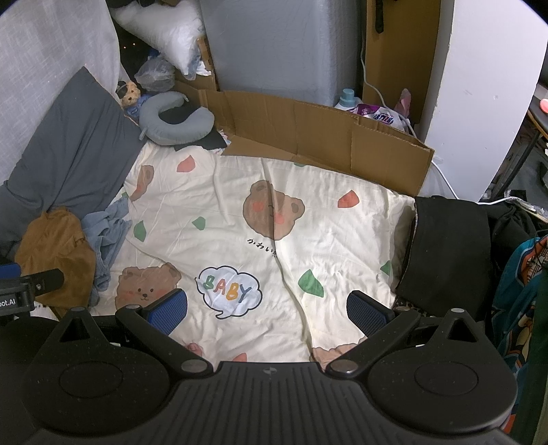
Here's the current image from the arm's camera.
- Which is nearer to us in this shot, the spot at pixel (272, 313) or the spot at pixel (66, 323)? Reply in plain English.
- The spot at pixel (66, 323) is nearer the lens.
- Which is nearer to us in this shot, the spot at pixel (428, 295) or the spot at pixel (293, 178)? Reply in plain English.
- The spot at pixel (428, 295) is nearer the lens.
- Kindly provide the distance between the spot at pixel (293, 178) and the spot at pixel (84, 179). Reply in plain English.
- Around 76.0 centimetres.
